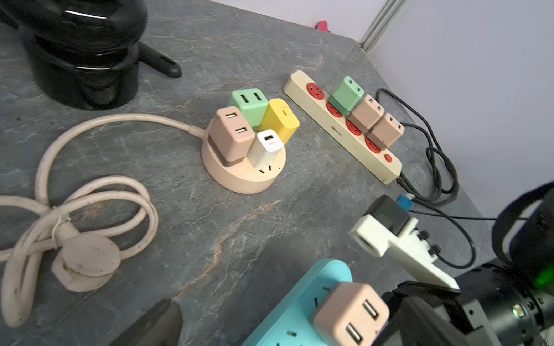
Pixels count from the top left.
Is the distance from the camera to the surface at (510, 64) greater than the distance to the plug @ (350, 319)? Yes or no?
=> Yes.
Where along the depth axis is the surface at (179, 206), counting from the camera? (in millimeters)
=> Approximately 249mm.
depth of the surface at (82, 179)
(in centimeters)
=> Approximately 22.4cm.
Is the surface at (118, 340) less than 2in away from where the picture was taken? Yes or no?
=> No.
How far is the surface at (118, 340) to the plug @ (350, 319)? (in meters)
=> Approximately 0.122m.
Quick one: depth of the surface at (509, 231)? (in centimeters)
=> Approximately 18.7cm.
